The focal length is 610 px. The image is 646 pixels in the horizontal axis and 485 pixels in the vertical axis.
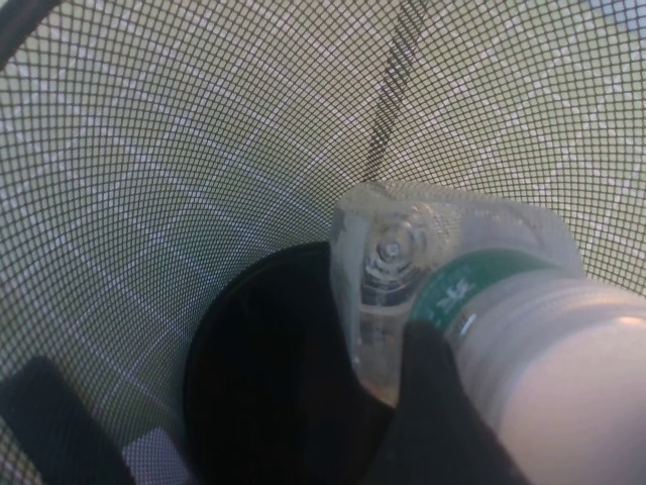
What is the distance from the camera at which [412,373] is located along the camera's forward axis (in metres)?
0.090

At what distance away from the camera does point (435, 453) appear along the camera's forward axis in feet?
0.219

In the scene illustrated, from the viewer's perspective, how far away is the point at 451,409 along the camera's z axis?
0.260ft

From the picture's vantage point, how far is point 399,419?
0.077 meters

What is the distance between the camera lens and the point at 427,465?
6.4cm

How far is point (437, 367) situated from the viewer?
0.093 m
